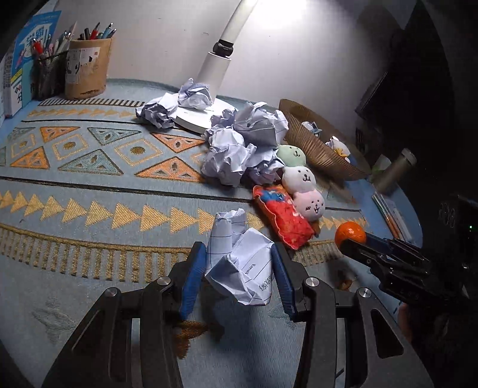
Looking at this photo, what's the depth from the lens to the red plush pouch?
0.200 meters

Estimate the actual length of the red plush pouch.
0.081 meters

